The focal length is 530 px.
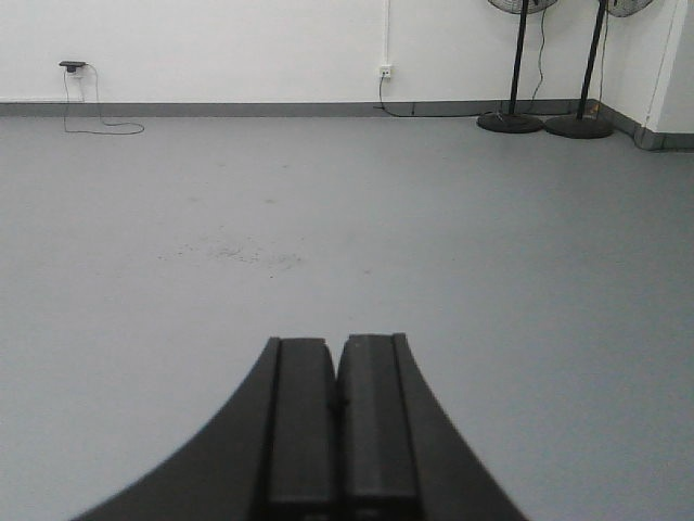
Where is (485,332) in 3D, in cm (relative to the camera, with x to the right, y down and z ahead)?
(42.0, 27.1, 153.5)

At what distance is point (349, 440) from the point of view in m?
0.106

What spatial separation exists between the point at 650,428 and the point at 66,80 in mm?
3673

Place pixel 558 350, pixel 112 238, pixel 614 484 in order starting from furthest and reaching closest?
1. pixel 112 238
2. pixel 558 350
3. pixel 614 484

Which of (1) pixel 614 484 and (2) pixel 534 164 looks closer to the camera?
(1) pixel 614 484

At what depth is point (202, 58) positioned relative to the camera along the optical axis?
3446mm

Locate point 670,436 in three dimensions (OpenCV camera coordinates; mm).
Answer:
(741, 444, 1209)

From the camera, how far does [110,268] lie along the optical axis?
6.140ft

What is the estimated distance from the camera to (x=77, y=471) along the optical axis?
3.729 ft

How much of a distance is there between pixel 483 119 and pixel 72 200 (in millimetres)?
2381

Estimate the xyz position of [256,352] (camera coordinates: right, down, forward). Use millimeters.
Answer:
(-211, 302, 1412)

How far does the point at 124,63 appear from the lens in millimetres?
3475

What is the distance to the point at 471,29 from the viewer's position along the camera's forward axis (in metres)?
3.338

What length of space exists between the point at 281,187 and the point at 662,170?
1.839 m

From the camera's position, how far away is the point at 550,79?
11.355ft

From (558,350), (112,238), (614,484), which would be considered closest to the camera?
(614,484)

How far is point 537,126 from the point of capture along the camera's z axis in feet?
10.610

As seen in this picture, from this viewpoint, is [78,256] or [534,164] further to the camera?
[534,164]

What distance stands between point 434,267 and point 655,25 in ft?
6.690

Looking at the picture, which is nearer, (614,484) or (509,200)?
(614,484)

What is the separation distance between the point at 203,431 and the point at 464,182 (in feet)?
8.273

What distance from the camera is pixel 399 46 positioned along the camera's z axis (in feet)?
11.122

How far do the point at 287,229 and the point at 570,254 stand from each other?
1.045 metres
